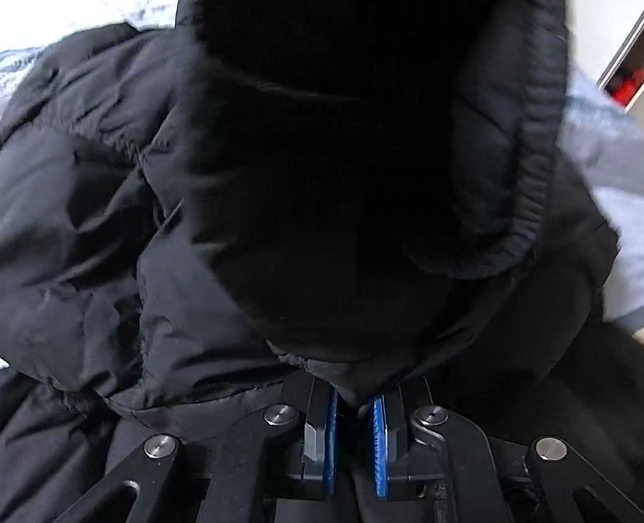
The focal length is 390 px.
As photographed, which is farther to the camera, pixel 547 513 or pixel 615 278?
pixel 615 278

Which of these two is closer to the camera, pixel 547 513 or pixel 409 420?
pixel 547 513

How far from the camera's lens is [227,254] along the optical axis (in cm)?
6.3

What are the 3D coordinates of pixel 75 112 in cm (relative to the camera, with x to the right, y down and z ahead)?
(-13.2, -7.5, 16.2)

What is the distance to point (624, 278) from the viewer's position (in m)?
0.331

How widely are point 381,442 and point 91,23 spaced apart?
58.0 cm

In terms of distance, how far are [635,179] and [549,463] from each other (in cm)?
64.2

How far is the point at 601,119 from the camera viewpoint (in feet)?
1.817

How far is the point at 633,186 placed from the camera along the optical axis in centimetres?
44.9

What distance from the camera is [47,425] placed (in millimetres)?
128

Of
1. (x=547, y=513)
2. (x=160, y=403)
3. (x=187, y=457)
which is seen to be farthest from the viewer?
(x=160, y=403)

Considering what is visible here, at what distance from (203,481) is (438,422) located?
0.050 m

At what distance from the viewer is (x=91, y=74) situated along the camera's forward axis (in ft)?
0.580

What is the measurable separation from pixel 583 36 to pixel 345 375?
2016mm

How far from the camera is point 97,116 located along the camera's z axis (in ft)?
0.538

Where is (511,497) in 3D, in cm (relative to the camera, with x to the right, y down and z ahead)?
(3.7, 4.8, 6.0)

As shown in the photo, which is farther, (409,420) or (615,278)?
(615,278)

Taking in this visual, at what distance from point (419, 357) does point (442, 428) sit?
0.70 inches

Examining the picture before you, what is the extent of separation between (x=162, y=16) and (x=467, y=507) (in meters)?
0.576

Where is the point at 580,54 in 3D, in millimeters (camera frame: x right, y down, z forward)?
(1204, -970, 1317)

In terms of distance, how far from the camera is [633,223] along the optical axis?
1.287 feet

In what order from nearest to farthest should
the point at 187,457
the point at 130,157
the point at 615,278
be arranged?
1. the point at 187,457
2. the point at 130,157
3. the point at 615,278

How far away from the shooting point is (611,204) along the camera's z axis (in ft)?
1.305
